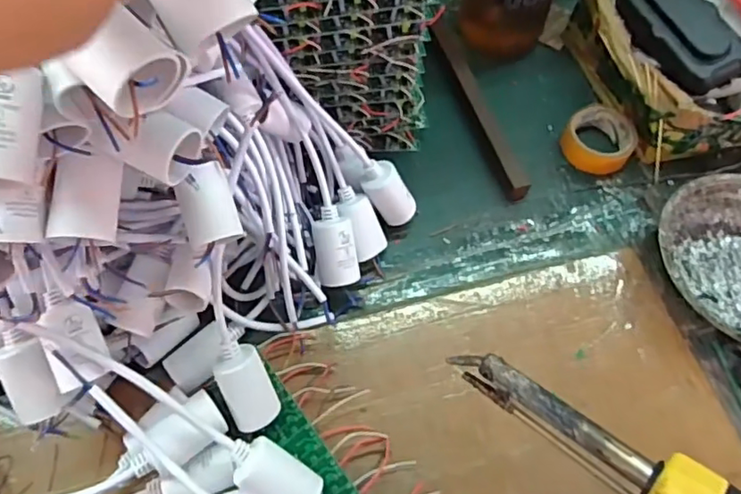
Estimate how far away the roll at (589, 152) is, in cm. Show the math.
Edges: (567, 122), (628, 161)
True size ≈ 5.9 cm
Apparent size = √((628 − 567)² + (161 − 122)²) = 72 px
Focal length ≈ 580 px
Distance from the camera = focal length × true size / apparent size = 580 × 5.9 / 72 = 47.5 cm
